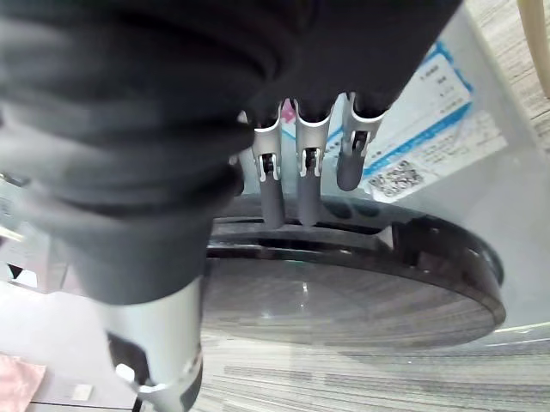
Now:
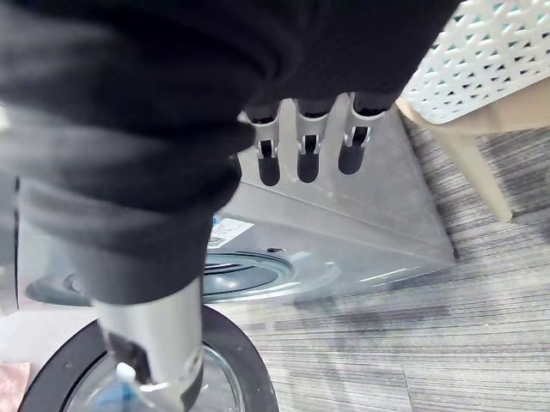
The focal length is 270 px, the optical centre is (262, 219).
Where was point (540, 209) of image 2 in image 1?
out of view
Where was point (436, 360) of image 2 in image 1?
out of view
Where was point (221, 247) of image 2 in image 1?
[388, 203]
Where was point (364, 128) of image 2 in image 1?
on the gripper
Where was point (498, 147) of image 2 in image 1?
out of view
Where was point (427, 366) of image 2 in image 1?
out of view
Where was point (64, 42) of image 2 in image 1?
on the gripper
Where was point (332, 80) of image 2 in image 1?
on the gripper
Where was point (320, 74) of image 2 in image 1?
on the gripper
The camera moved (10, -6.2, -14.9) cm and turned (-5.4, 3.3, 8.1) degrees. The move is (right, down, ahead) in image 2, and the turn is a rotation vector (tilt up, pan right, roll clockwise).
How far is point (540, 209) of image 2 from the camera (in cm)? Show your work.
Match in image 1: out of view, so can't triangulate
Depth by eye ≈ 41.3 cm
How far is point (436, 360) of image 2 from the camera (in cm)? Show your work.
Match in image 1: out of view, so can't triangulate
Depth by eye ≈ 50.2 cm
